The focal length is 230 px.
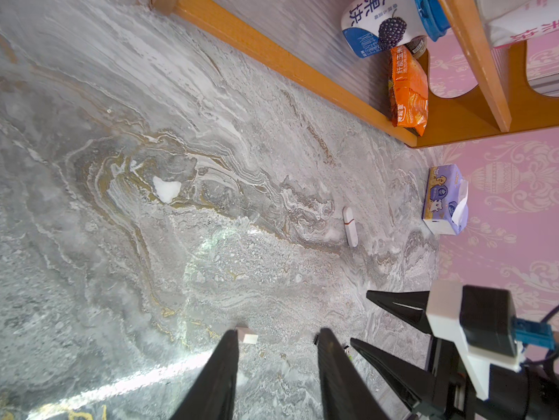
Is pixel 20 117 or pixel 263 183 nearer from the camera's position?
pixel 20 117

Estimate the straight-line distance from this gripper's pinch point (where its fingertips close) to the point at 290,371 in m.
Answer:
0.225

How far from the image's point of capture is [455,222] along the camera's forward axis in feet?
1.749

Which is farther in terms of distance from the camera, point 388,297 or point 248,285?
point 388,297

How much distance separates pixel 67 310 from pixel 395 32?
15.47 inches

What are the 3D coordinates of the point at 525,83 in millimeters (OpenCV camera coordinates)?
(379, -182, 360)

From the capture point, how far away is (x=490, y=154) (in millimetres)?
649

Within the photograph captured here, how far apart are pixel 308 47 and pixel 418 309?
1.000ft

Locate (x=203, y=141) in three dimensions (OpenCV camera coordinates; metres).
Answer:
(-0.066, -0.056, 0.204)

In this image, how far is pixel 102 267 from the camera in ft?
0.521

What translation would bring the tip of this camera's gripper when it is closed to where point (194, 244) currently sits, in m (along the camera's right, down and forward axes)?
(-0.073, -0.022, 0.104)

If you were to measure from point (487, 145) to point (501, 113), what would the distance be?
0.441m

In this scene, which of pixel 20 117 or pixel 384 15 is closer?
pixel 20 117

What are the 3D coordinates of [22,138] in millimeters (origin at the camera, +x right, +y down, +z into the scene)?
(-147, -39, 133)

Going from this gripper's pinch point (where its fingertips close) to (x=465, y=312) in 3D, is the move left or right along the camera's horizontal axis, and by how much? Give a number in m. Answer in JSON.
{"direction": "right", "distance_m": 0.126}

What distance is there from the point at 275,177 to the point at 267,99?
0.077 meters

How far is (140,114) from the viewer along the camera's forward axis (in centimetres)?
17.2

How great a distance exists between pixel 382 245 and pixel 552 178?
1.647ft

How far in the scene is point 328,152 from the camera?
32.1 cm

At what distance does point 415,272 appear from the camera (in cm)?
54.3

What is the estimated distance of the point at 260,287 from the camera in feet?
0.813

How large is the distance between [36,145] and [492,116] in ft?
1.843

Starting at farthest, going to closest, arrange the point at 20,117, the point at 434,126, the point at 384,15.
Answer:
the point at 434,126
the point at 384,15
the point at 20,117

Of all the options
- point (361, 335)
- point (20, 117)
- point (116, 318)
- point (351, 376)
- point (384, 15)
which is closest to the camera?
point (351, 376)

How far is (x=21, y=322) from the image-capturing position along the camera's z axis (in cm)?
13.5

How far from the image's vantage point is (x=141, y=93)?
0.172 metres

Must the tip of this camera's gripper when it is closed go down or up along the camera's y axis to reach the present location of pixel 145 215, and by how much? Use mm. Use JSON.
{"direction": "up", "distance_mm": 45}
